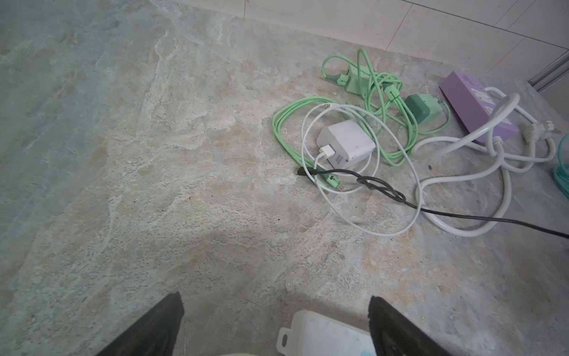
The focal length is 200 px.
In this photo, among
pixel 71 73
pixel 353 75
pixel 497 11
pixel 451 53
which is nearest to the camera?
pixel 71 73

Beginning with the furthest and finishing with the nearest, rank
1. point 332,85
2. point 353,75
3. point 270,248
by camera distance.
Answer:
1. point 332,85
2. point 353,75
3. point 270,248

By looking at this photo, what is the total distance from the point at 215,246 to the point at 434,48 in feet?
2.09

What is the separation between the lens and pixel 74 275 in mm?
151

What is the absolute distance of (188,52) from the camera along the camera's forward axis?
298 millimetres

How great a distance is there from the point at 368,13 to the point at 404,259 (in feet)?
1.51

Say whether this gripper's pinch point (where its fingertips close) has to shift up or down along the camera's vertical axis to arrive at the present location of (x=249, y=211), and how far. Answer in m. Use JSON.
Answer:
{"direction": "up", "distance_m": 0.029}

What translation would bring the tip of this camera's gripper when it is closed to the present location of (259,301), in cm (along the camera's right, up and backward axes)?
(-1.2, -3.7, -7.4)

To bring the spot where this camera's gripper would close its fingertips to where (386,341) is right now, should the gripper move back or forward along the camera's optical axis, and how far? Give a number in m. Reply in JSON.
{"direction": "back", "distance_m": 0.017}

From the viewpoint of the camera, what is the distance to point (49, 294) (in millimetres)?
143

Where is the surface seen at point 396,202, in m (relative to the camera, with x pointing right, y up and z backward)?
(0.151, -0.015, -0.247)

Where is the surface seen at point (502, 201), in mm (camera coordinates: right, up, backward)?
(330, -15, -288)

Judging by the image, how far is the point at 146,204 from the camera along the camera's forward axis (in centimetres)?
18.5

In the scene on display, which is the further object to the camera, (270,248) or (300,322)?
(270,248)

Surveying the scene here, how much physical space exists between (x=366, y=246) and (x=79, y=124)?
32.6cm

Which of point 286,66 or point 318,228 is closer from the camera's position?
point 318,228

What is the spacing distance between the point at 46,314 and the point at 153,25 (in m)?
0.37

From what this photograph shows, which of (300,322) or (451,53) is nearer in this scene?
(300,322)

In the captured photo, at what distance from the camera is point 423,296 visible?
19.9 centimetres

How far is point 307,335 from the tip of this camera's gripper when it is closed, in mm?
67

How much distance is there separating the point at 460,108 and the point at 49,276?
0.58m

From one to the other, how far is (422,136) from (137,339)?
0.41 m

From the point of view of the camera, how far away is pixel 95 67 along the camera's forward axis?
0.25 m

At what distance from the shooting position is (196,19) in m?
0.34

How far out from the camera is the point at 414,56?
45.3 centimetres

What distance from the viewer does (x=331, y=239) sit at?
0.677 feet

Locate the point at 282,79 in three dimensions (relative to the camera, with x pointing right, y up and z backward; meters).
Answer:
(0.011, 0.161, -0.314)
